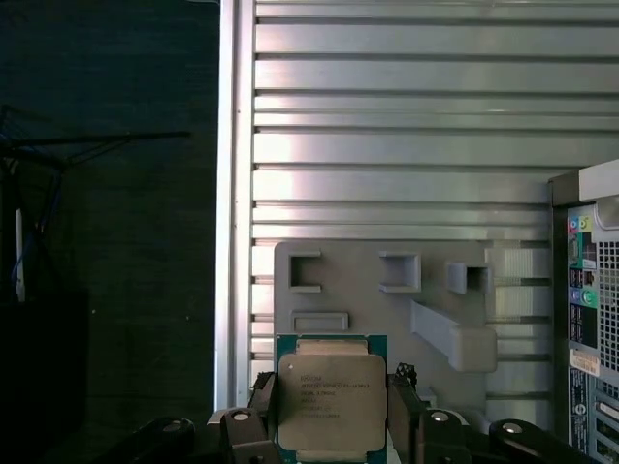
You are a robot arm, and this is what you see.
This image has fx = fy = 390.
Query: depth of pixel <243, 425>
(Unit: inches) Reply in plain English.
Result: Pixel <243, 425> appears at a camera distance of 4.1 in.
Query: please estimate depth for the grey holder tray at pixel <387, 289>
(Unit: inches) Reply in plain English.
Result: The camera sees the grey holder tray at pixel <387, 289> at a depth of 14.1 in.
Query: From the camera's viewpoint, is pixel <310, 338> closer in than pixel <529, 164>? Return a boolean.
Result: true
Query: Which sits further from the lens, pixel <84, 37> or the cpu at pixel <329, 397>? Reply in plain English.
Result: From the camera's viewpoint, the farther of the cpu at pixel <329, 397> and pixel <84, 37> is pixel <84, 37>.
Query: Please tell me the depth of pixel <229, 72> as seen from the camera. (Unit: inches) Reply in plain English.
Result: The distance between the camera and pixel <229, 72> comes out to 16.2 in.
